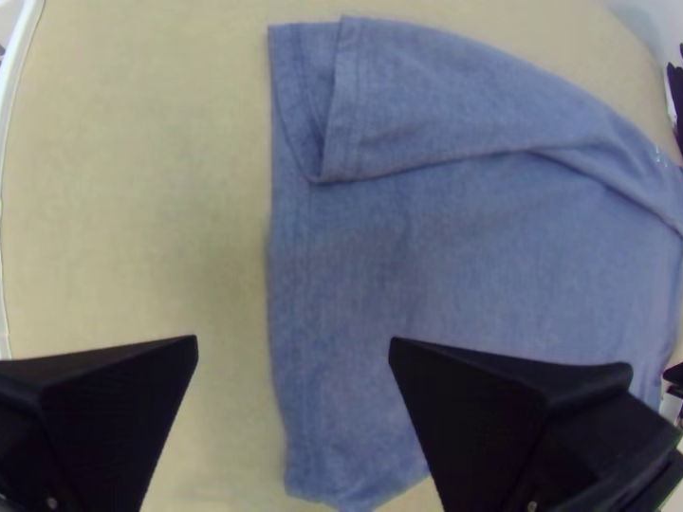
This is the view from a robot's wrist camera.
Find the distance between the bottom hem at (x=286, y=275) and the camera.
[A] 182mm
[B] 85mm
[A] 182mm

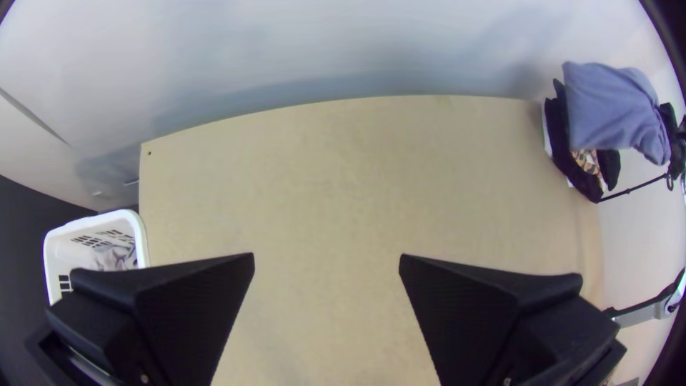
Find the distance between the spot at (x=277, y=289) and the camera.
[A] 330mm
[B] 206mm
[A] 330mm

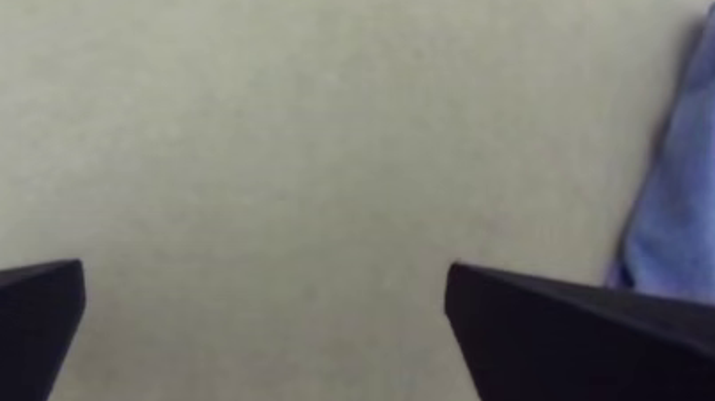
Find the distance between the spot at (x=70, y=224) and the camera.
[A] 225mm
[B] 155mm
[B] 155mm

